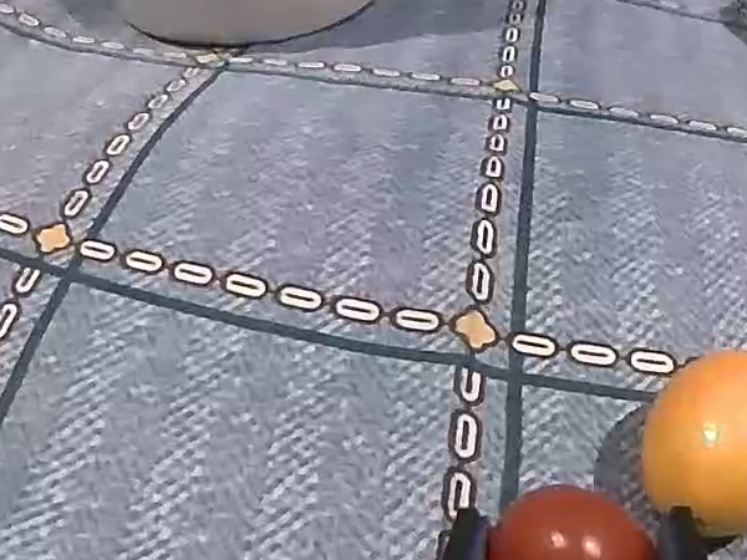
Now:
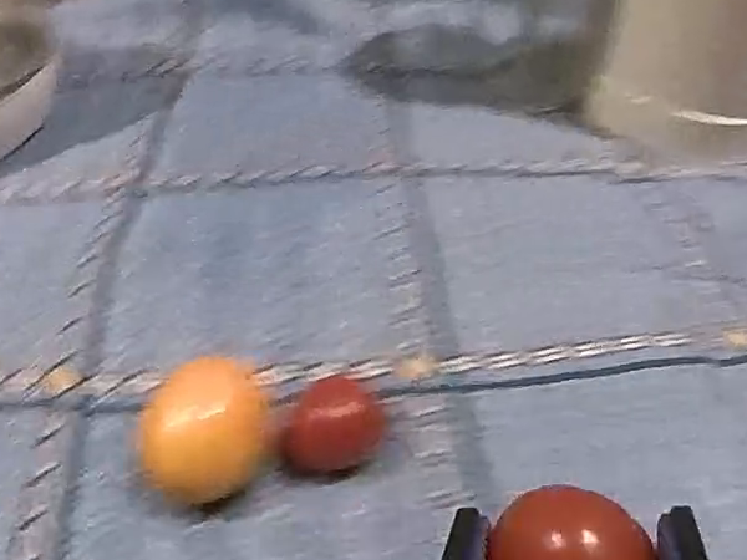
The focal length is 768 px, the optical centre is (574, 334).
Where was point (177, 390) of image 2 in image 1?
[720, 393]
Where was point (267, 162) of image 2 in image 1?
[678, 108]
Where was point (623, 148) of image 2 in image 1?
out of view
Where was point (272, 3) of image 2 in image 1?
out of view
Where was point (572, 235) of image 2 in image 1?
out of view
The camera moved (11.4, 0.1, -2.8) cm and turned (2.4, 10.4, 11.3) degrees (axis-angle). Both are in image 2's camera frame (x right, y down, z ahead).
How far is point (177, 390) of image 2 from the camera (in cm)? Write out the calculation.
In image 1: (720, 393)
Lens distortion: too large to triangulate
Estimated depth ≈ 19.2 cm
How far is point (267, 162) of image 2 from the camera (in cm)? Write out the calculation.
In image 1: (678, 108)
Lens distortion: too large to triangulate
Estimated depth ≈ 33.4 cm
